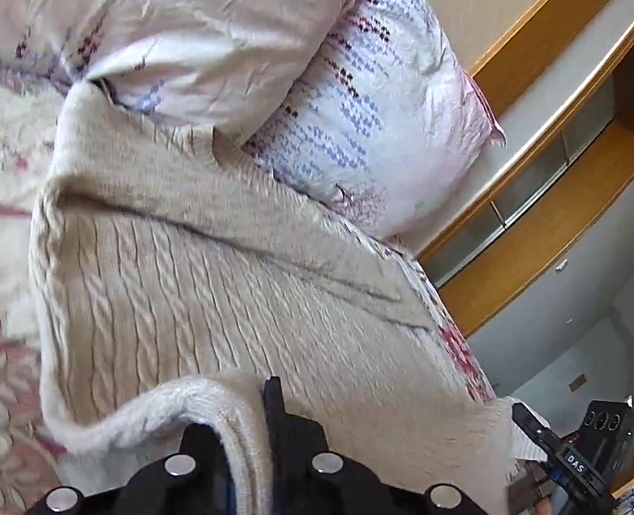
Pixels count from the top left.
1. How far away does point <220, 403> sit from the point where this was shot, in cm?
approximately 9.2 cm
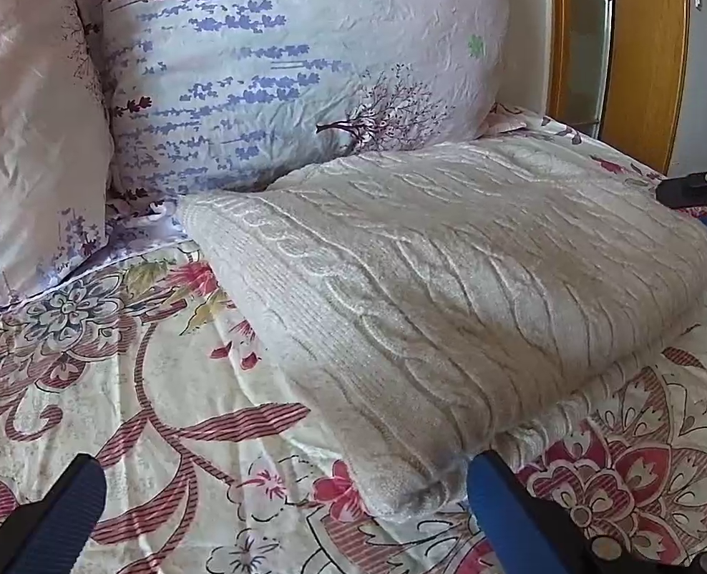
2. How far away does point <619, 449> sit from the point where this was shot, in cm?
approximately 15.6 cm
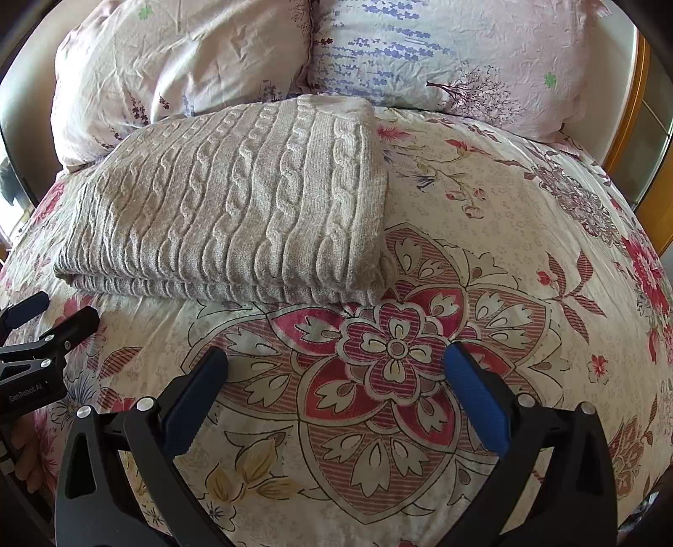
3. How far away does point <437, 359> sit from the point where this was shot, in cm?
approximately 11.2 cm
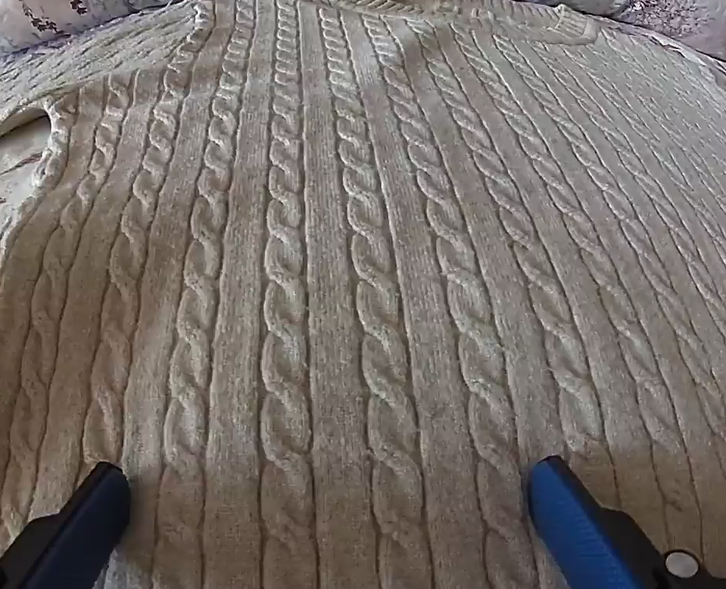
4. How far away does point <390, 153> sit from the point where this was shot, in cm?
approximately 18.3 cm
